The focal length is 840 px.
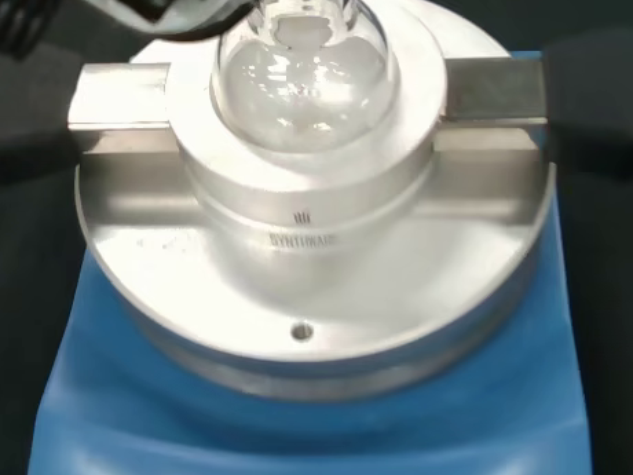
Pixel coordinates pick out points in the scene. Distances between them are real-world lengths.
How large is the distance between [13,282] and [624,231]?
0.261 m

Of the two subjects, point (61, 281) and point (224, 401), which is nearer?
point (224, 401)

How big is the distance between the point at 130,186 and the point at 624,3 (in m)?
0.279

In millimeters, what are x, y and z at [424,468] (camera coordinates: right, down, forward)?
(36, 77, 278)

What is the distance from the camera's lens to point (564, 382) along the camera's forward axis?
0.291m

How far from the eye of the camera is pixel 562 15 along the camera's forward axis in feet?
1.418

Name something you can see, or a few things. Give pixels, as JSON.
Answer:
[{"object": "metal block", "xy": [317, 226]}]

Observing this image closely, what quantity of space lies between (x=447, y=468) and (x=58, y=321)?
6.73 inches

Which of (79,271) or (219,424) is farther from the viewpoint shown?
(79,271)

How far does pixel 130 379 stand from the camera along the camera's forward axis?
303 mm

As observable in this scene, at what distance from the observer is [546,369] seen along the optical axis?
11.62 inches

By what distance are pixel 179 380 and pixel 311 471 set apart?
58 mm

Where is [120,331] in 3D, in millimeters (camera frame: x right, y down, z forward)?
(-72, 35, 312)

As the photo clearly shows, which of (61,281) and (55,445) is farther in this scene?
(61,281)

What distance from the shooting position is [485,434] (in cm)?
28.5

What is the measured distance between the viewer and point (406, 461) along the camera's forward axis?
0.279 m

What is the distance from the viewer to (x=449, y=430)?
0.941 ft

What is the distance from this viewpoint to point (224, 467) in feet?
0.924
